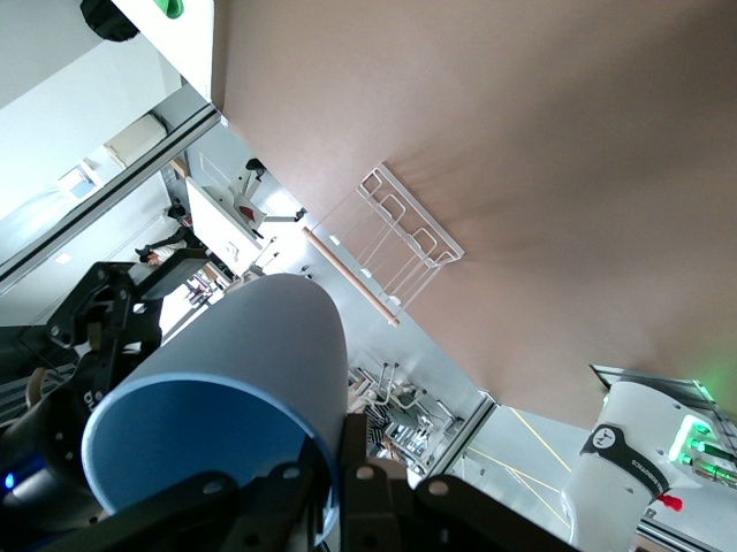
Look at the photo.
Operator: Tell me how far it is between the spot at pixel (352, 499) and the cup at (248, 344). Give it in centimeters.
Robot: About 5.5 centimeters.
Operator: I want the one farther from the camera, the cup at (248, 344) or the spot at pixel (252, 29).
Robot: The spot at pixel (252, 29).
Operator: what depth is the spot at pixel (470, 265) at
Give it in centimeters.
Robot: About 84.9 centimeters.
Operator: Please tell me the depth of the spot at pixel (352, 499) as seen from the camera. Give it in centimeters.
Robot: About 10.5 centimeters.
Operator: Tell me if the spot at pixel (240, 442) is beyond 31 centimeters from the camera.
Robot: No.
